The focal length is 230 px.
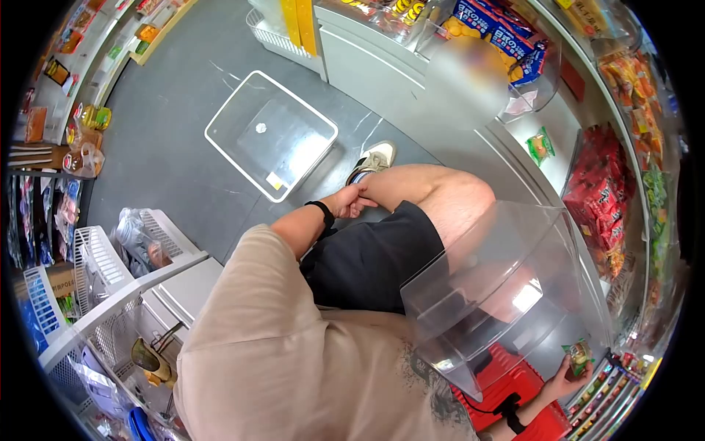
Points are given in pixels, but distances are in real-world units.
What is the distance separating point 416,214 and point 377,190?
7.43 inches

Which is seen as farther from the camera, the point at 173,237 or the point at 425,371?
the point at 173,237

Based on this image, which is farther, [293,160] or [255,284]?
[293,160]

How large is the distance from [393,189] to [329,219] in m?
0.157

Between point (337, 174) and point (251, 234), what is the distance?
568 millimetres

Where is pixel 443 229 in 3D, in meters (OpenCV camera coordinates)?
(0.151, 0.031, 0.345)

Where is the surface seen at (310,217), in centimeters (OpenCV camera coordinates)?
(-7.8, 1.4, 43.7)

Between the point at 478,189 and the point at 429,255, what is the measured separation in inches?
5.91

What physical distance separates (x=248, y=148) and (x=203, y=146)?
0.921ft

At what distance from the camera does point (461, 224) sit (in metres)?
0.339

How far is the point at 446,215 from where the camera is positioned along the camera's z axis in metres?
0.351

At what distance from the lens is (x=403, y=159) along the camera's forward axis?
0.821m

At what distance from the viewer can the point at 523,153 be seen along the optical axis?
0.390 metres

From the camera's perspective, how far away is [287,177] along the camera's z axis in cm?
80.1

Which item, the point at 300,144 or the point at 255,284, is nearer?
the point at 255,284

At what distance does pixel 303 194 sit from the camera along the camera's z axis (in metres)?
0.835

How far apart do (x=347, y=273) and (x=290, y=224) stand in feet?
0.434

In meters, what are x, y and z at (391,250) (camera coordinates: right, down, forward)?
(0.069, 0.068, 0.373)

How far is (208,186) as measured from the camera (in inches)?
32.12

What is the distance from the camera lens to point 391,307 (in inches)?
14.00

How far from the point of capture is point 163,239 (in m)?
0.693
